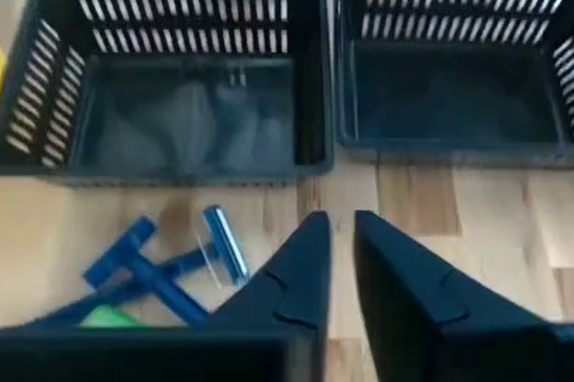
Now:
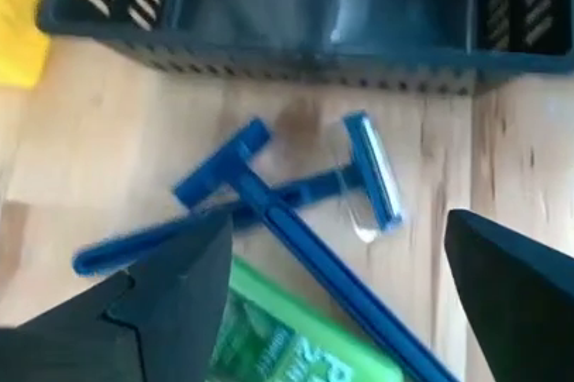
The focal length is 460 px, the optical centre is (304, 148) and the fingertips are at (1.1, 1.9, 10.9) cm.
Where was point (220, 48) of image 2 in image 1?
[114, 175]
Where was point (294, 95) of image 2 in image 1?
[172, 195]
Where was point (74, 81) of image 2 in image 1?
out of view
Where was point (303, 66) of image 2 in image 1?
[176, 180]
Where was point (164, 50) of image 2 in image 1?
[74, 178]
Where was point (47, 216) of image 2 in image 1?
out of view
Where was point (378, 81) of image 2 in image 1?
[227, 184]
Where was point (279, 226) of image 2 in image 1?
[163, 292]
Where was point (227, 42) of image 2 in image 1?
[119, 171]
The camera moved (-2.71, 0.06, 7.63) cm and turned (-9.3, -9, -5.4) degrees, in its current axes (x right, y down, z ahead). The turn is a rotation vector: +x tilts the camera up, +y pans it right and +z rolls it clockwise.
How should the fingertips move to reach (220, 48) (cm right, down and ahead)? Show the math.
In image 1: (114, 175)
Lens distortion: small
Without the rotation = (114, 175) rotated by (9.3, 9, 5.4) degrees = (195, 87)
Parallax in y = 87 - 48 = 39 px
Pixels from centre = 87 - 148 = -61 px
Depth = (focal length · move down - pixels from centre · move ahead) / parallax = (460 · 0.06 - (-61) · 7.63) / 39 = (27.6 - (-465.43)) / 39 = 493.03 / 39 = 12.6 cm
Right of the camera = (x - centre x) · depth / focal length = (220 - 304) · 12.6 / 460 = -2.3 cm
Down from the camera = (y - centre y) · depth / focal length = (48 - 148) · 12.6 / 460 = -2.7 cm
From the fingertips = (right, down, depth) - fingertips = (-2.3, -2.7, 12.6) - (1.1, 1.9, 10.9) = (-3.4, -4.6, 1.7) cm
Between the fingers? no
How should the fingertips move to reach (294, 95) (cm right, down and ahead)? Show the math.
In image 1: (172, 195)
Lens distortion: small
Without the rotation = (172, 195) rotated by (9.3, 9, 5.4) degrees = (247, 111)
Parallax in x = 247 - 294 = -47 px
Pixels from centre = 247 - 304 = -57 px
Depth = (focal length · move right - pixels from centre · move ahead) / parallax = (460 · (-2.71) - (-57) · 7.63) / (-47) = (-1246.6 - (-434.91)) / (-47) = -811.69 / (-47) = 17.3 cm
Right of the camera = (x - centre x) · depth / focal length = (294 - 304) · 17.3 / 460 = -0.4 cm
Down from the camera = (y - centre y) · depth / focal length = (95 - 148) · 17.3 / 460 = -2.0 cm
From the fingertips = (right, down, depth) - fingertips = (-0.4, -2.0, 17.3) - (1.1, 1.9, 10.9) = (-1.5, -3.9, 6.4) cm
Between the fingers? no
